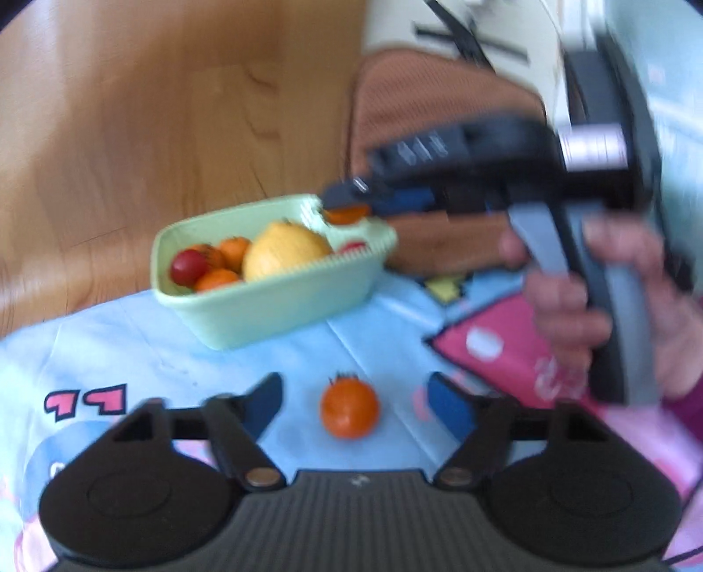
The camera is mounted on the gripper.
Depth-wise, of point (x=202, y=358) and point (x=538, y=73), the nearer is point (x=202, y=358).
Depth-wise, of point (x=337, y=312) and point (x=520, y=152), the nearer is point (x=520, y=152).
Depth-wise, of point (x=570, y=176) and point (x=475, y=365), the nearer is point (x=570, y=176).
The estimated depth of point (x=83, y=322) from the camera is 0.215 metres.
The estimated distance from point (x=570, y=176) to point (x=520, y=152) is 0.025 metres.
